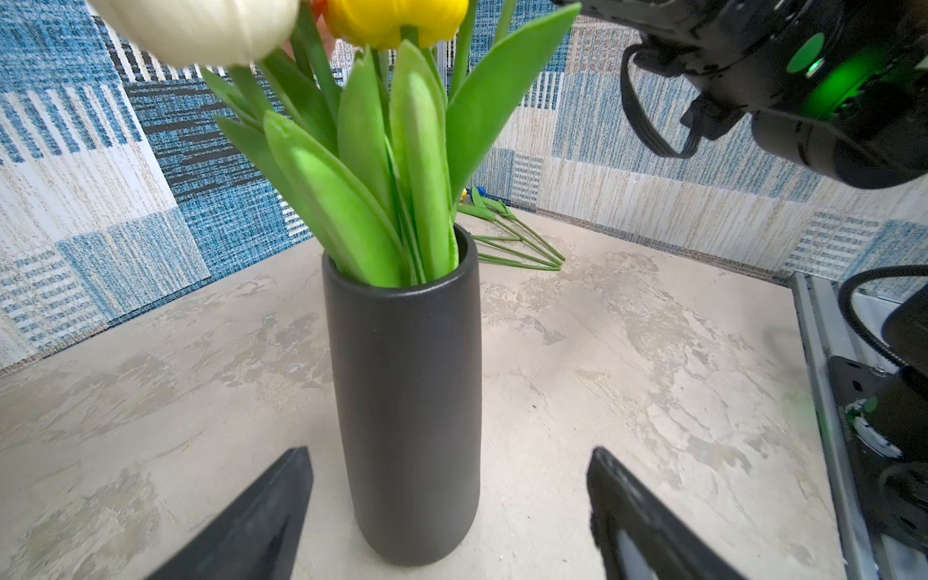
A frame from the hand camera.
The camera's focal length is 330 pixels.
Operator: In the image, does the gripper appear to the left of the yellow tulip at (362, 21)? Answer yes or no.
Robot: no
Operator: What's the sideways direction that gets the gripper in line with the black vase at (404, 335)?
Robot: left
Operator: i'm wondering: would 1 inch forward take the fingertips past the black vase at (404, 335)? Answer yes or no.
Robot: no
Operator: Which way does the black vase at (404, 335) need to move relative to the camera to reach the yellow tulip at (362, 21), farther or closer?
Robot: closer
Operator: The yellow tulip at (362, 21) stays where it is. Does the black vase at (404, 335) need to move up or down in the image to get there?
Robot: up
